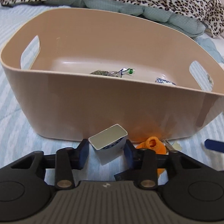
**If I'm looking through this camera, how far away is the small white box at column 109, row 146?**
It's roughly 12 cm from the lens.

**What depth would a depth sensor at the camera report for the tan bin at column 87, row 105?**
About 11 cm.

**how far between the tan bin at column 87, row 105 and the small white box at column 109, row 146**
About 4 cm.

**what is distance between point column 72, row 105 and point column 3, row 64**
Just about 7 cm.

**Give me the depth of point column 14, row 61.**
I'd estimate 11 cm.

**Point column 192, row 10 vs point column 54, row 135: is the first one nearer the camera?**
no

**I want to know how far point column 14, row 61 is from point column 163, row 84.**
~14 cm

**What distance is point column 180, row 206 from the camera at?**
Roughly 4 cm.

